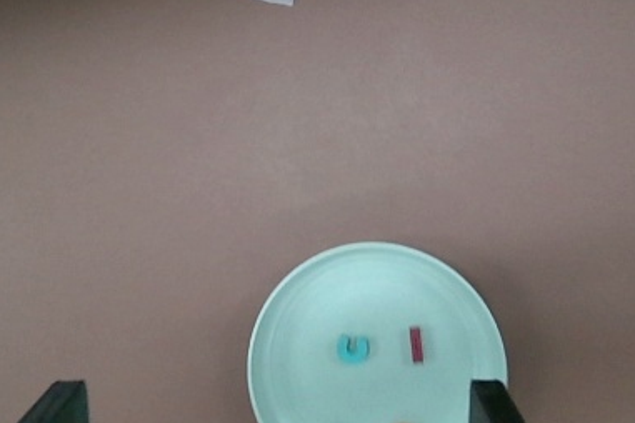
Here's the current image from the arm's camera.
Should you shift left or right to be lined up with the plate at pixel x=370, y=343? right
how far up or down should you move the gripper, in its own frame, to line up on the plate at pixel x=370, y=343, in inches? down by 4.8
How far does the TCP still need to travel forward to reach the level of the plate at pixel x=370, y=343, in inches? 13.3
